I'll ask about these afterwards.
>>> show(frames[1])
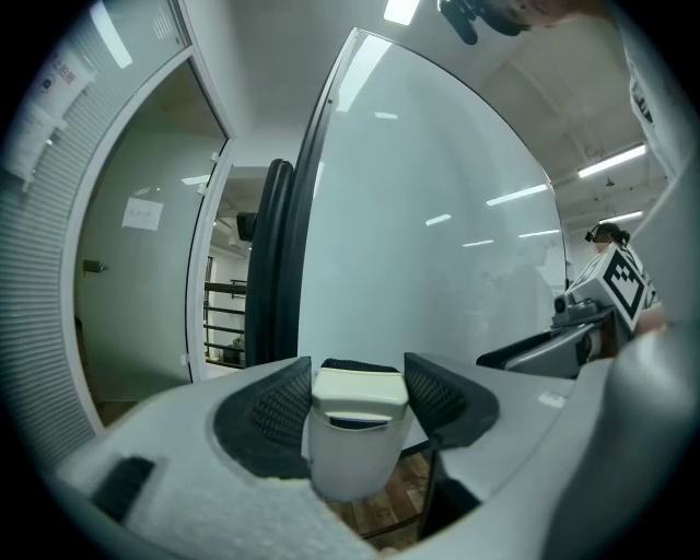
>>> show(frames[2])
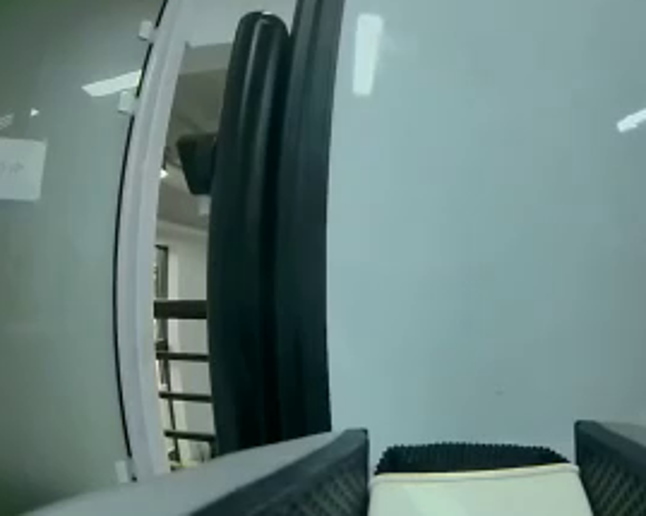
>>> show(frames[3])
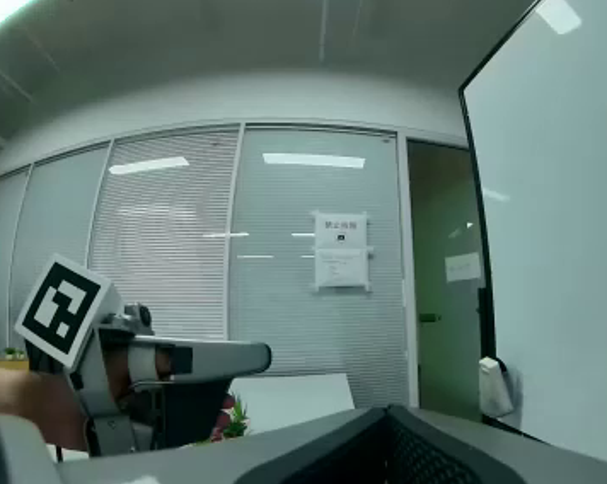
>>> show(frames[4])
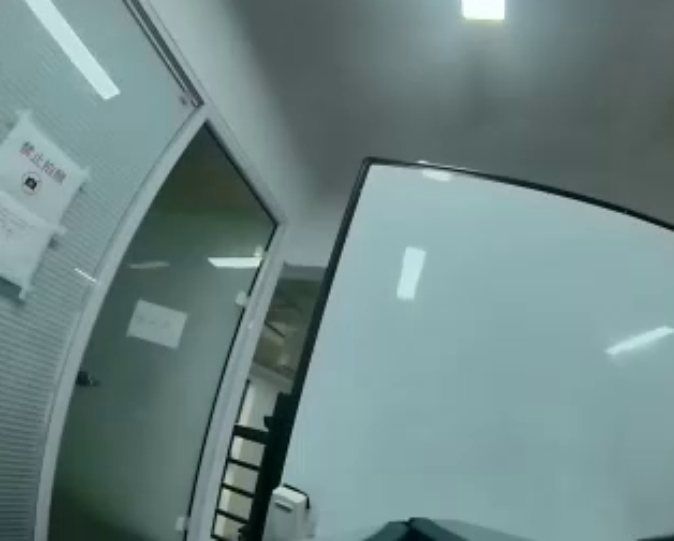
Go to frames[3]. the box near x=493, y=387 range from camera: 33.7 centimetres
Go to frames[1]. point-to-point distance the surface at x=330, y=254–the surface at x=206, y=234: 153.2 centimetres
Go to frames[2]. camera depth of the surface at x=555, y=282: 12.4 centimetres
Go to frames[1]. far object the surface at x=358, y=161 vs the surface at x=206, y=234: the surface at x=206, y=234
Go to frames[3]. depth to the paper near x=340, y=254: 154.3 centimetres
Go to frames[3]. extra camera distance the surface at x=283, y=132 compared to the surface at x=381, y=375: 47.2 centimetres
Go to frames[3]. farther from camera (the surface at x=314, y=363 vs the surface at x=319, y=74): the surface at x=319, y=74
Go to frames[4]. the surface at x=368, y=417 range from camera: 49.5 centimetres
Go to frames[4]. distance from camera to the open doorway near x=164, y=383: 150.5 centimetres
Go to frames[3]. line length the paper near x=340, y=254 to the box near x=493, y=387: 122.8 centimetres
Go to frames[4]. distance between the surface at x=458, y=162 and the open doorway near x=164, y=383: 230.5 centimetres
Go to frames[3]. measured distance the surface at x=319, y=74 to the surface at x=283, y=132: 61.4 centimetres
